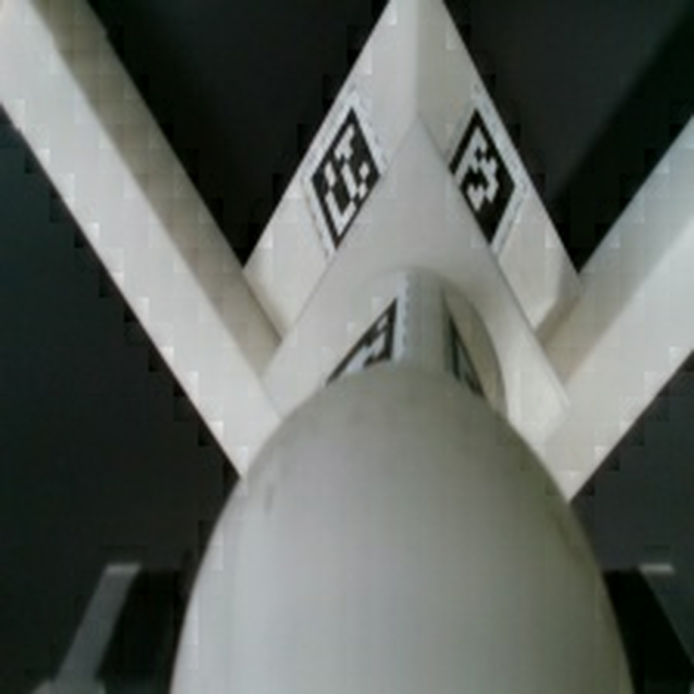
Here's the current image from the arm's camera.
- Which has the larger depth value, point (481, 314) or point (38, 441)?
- point (38, 441)
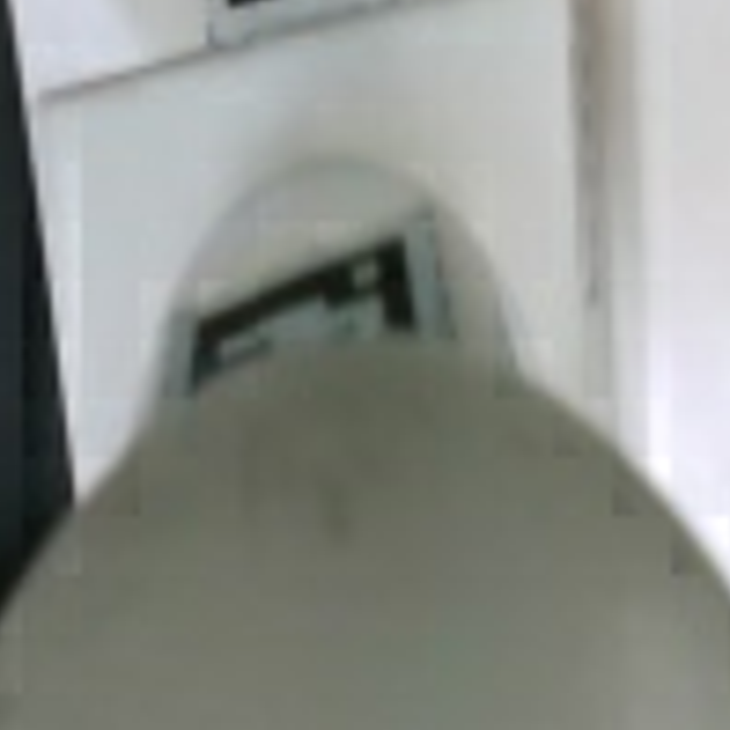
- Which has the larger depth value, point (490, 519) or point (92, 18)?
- point (92, 18)
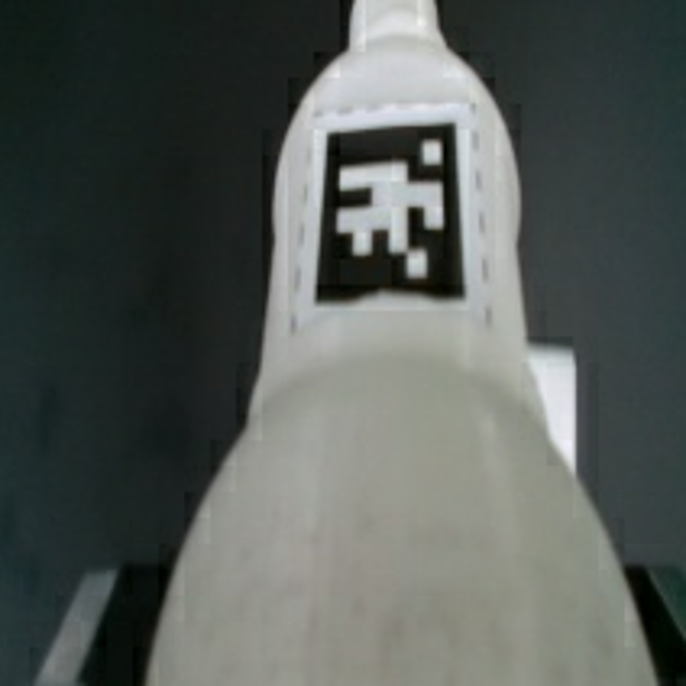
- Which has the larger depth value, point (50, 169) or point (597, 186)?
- point (597, 186)
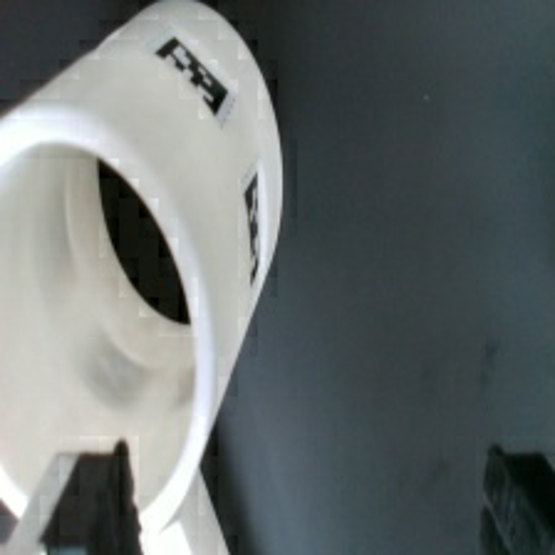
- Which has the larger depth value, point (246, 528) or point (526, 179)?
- point (246, 528)
